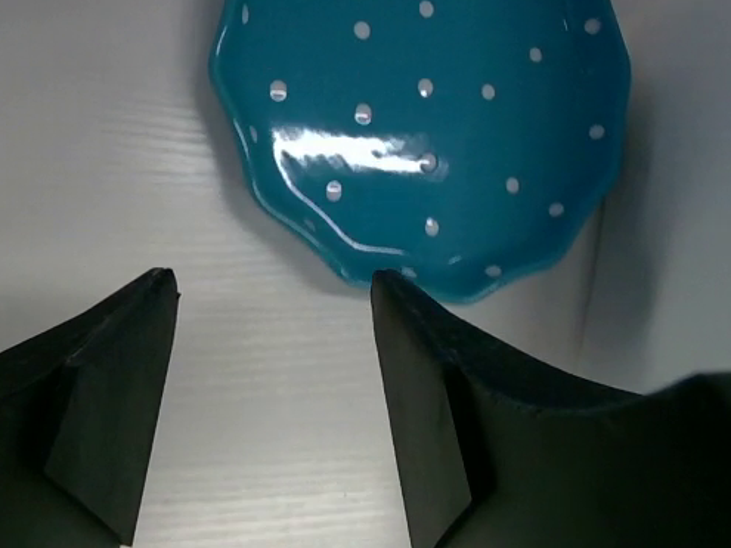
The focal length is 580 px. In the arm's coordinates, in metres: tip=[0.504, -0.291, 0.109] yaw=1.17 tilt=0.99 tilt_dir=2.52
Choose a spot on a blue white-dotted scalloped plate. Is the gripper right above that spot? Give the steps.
Blue white-dotted scalloped plate: at (423, 76)
Spot straight below the gripper: (211, 270)
Offset right in the image ≈ 0.092 m
Offset up in the image ≈ 0.085 m
Image right, in the arm's axes = (cos(yaw), sin(yaw)) = (cos(1.17), sin(1.17)) = (0.390, 0.921)
Image up, in the arm's axes = (-sin(yaw), cos(yaw)) = (-0.921, 0.390)
Move = offset right * image right + offset up * image up = 0.092 * (0.390, 0.921) + 0.085 * (-0.921, 0.390) = (-0.042, 0.118) m
Goal = tip + move = (0.504, -0.291) + (-0.042, 0.118) = (0.462, -0.173) m
Length of the move = sqrt((-0.042)^2 + 0.118^2) = 0.125 m
Lined up (within 0.02 m)? 0.125 >= 0.02, so no
